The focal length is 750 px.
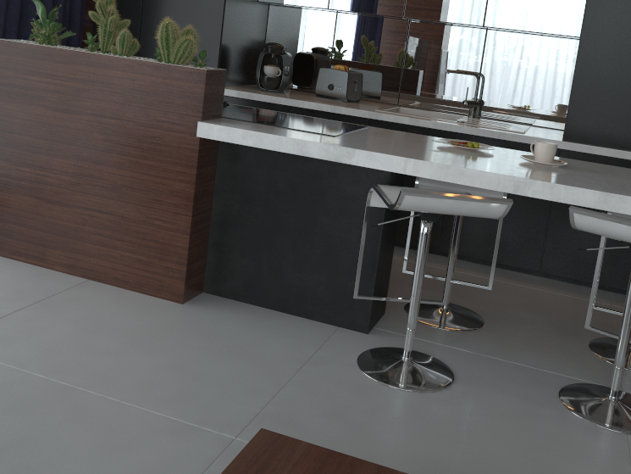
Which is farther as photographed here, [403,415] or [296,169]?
[296,169]

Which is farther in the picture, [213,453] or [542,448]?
[542,448]

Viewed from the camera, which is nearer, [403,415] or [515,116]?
[403,415]

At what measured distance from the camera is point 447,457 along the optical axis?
2.26m

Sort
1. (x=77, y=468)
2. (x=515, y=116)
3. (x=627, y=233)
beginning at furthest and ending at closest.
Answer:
(x=515, y=116)
(x=627, y=233)
(x=77, y=468)

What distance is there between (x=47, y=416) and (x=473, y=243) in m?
2.64

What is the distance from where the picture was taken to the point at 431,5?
4.45 meters

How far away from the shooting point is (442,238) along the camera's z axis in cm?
426

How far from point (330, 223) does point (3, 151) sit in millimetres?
1492

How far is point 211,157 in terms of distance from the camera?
10.1 feet

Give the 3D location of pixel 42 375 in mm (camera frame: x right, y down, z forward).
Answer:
(-853, 427, 2410)

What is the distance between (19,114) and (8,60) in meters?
0.24

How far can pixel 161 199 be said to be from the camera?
3.05m

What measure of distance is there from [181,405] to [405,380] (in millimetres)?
790

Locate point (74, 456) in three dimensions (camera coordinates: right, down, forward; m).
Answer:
(-0.63, 0.56, 2.02)

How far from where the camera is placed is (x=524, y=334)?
129 inches

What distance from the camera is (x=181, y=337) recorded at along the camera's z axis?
2.81 metres

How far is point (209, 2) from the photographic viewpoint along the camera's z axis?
4423 mm

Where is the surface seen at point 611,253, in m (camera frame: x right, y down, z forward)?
(1.55, 0.09, 3.97)

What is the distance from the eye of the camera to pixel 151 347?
2699mm

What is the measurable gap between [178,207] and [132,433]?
43.1 inches

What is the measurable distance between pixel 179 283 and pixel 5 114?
1085mm

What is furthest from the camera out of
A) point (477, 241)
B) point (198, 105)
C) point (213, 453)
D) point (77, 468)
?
point (477, 241)
